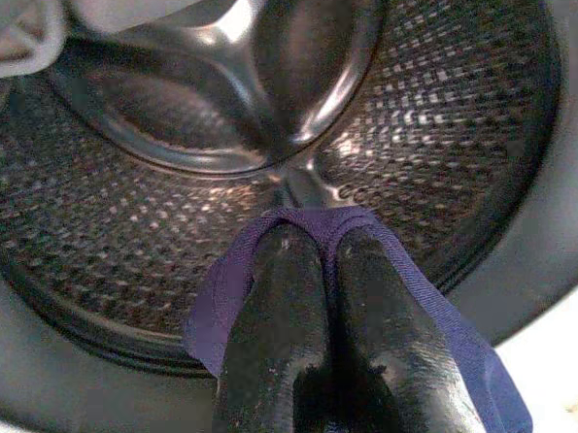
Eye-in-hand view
- Camera-to-spot at <405, 61> range? (in meters)
- about 0.462 meters
- Any steel drum in view?
- yes
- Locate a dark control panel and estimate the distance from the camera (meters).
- I can't see the dark control panel here.
